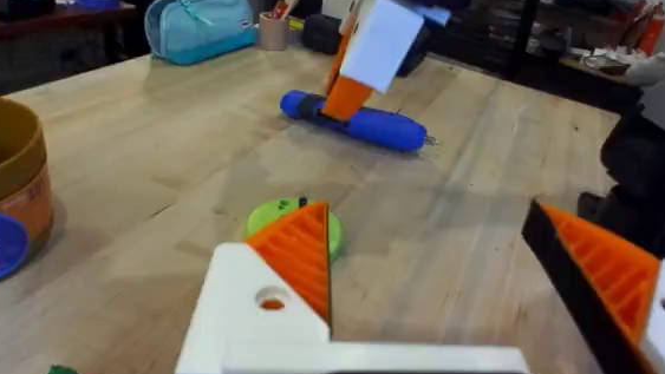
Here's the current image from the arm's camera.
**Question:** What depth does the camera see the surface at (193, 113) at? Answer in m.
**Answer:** 0.590

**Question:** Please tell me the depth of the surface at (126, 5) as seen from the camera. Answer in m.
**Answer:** 1.529

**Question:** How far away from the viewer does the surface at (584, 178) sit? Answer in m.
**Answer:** 0.604

